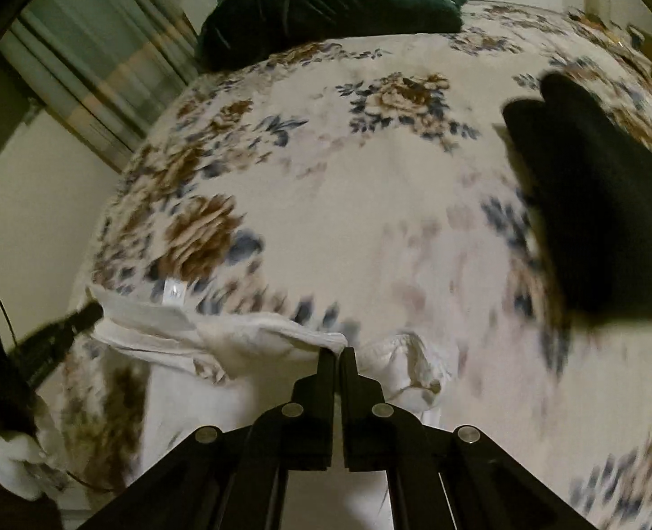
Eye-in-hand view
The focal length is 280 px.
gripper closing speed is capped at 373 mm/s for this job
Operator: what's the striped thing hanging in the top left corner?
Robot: It looks like a curtain.
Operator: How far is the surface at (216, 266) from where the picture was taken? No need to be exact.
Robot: Approximately 15 inches
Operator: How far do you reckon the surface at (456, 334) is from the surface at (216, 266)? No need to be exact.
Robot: Approximately 13 inches
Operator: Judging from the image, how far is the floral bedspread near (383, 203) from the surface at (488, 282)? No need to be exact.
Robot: Approximately 6 inches
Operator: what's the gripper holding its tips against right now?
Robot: The gripper tips are at the edge of a crumpled white cloth.
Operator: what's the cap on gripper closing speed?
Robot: The gripper closing speed is capped at 373 mm/s.
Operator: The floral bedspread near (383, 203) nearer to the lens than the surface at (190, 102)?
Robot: Yes
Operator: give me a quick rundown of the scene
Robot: A wrist or gripper camera looks over a bed with a cream floral cover. A black two-jaw gripper is at a white piece of fabric in the foreground, and a blurry dark shape sits at the right. There's a dark green item at the far end and a greenish striped curtain at the upper left.
